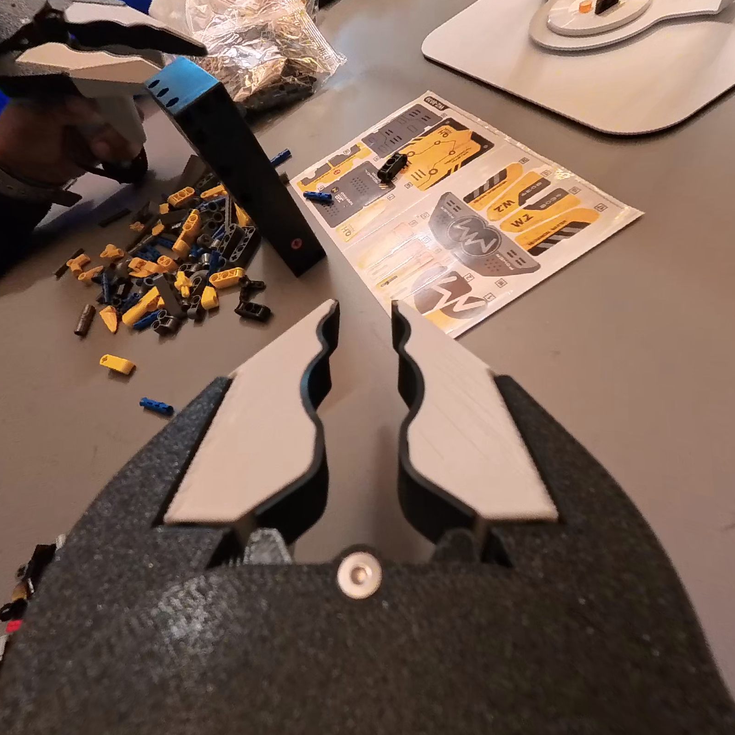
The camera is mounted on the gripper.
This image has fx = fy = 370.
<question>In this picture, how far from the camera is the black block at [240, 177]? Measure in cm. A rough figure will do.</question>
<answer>17 cm.</answer>
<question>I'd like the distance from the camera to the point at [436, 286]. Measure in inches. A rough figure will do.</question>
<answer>8 in.</answer>
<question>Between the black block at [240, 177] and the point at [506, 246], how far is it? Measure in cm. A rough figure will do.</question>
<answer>14 cm.</answer>
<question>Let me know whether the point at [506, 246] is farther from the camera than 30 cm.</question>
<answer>No.</answer>
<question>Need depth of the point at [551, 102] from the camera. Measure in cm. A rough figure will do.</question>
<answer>22 cm.</answer>
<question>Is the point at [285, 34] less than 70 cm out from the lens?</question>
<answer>Yes.</answer>
